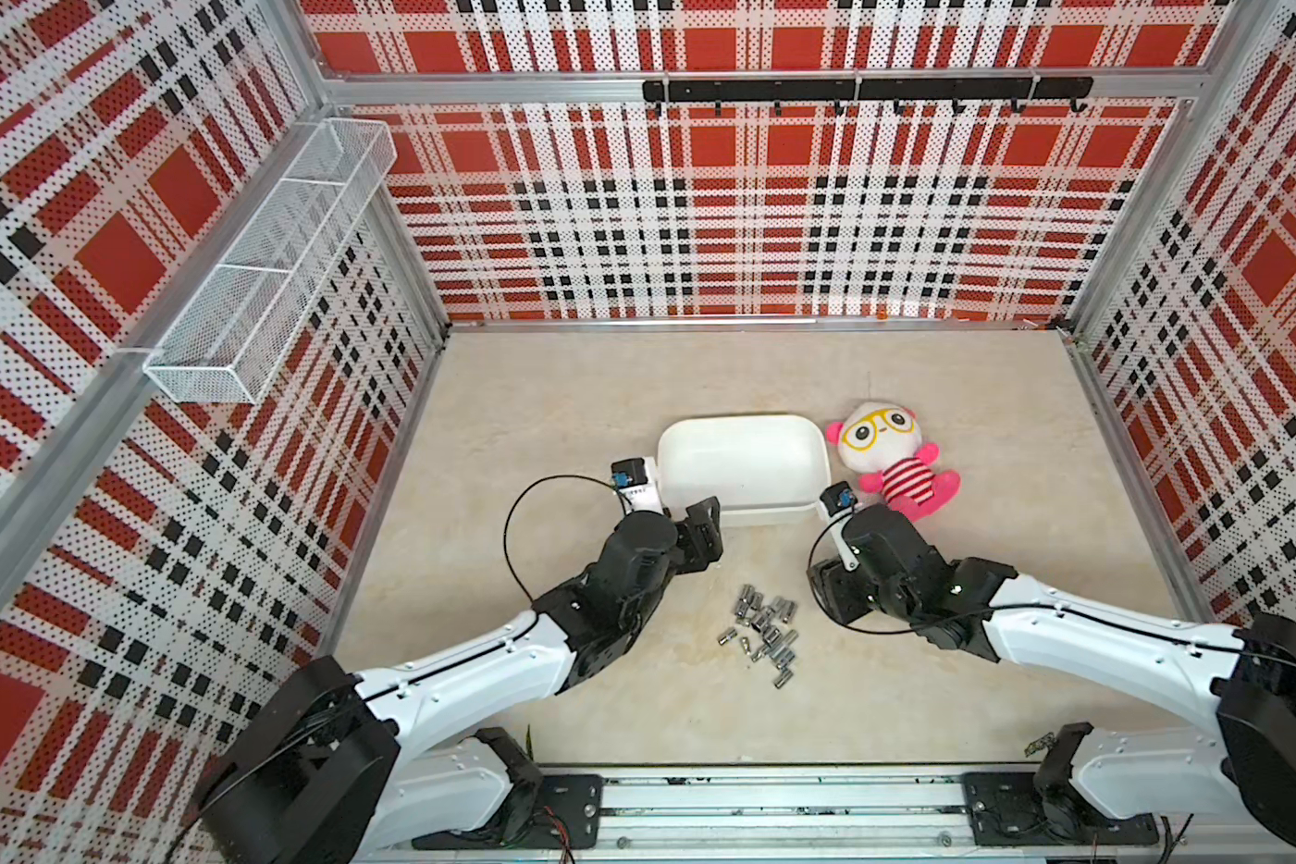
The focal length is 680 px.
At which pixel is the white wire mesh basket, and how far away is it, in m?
(221, 344), 0.694 m
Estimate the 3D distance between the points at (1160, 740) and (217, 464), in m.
0.964
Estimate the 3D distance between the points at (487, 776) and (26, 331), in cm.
53.2
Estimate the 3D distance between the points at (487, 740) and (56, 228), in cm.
58.9
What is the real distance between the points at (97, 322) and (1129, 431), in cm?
135.1
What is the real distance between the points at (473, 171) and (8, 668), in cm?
77.2
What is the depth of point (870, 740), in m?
0.804
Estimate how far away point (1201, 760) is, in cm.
50.8
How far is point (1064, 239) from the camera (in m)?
1.143
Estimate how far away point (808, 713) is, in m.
0.817
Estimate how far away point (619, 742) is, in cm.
80.7
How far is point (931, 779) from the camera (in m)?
0.783
